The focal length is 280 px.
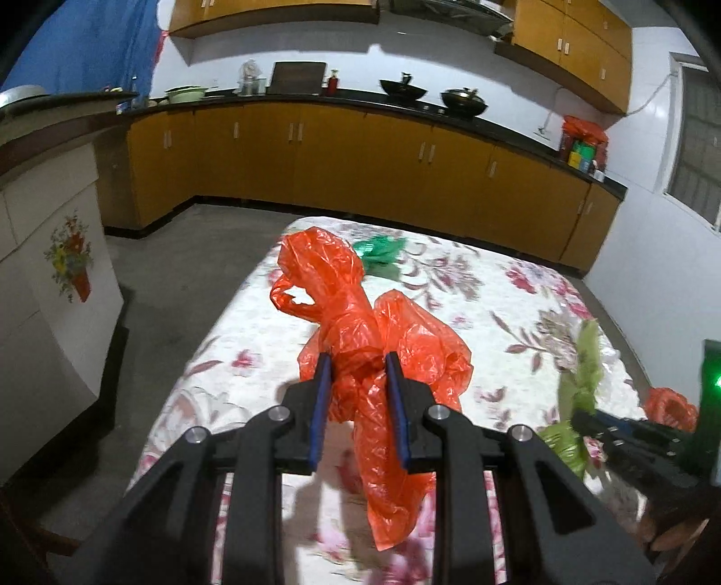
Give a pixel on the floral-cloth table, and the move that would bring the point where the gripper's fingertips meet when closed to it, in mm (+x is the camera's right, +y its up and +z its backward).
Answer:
(473, 288), offset (160, 42, -233)

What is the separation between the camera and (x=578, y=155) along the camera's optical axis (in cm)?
140.4

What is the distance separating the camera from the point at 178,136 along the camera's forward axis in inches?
48.50

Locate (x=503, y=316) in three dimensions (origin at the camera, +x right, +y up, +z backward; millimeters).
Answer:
(186, -29, -323)

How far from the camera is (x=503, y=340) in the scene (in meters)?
0.287

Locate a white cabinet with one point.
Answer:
[50, 288]

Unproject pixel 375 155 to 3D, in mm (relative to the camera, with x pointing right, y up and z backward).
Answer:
(88, 781, -1422)

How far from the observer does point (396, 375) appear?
0.099m

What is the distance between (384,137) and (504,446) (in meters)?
1.582

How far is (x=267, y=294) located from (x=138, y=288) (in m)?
1.093

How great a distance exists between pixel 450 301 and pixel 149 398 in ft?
2.746

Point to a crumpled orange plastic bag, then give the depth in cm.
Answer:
(361, 324), 11.9 cm

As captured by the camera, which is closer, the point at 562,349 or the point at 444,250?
the point at 562,349

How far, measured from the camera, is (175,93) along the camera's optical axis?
1.335m

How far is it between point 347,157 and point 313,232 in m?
1.497

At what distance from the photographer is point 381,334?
0.128m

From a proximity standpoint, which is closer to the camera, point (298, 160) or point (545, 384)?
point (545, 384)

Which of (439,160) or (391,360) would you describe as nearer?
(391,360)

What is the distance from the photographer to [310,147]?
142.2 centimetres

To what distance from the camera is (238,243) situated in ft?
4.379
